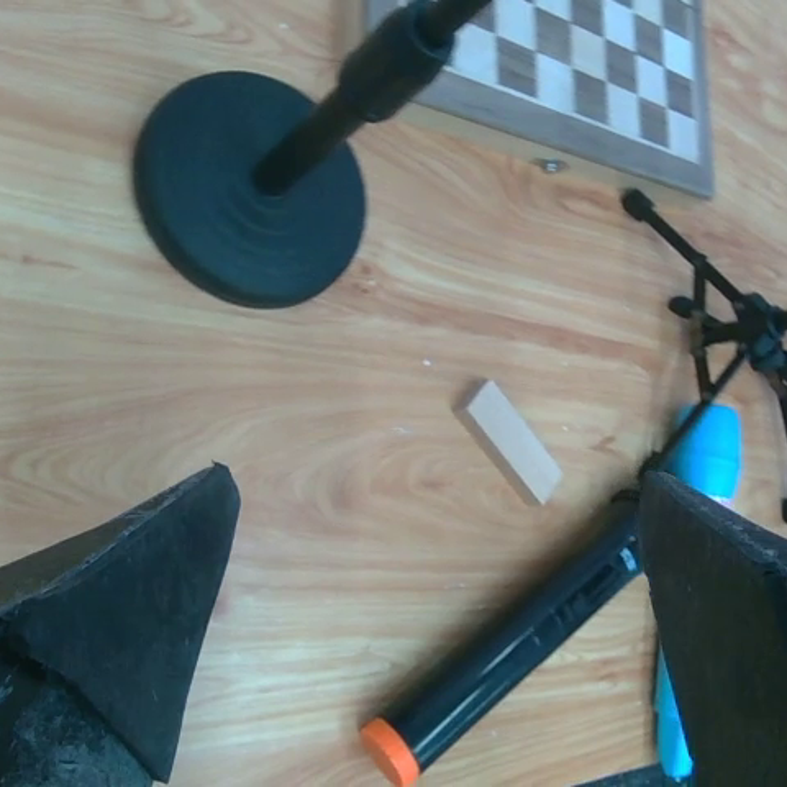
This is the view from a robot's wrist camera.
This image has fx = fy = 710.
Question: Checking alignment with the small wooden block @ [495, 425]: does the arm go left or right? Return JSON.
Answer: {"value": "right"}

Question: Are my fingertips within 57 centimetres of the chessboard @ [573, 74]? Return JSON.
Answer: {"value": true}

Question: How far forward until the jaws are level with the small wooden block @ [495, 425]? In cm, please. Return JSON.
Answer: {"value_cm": 15.5}

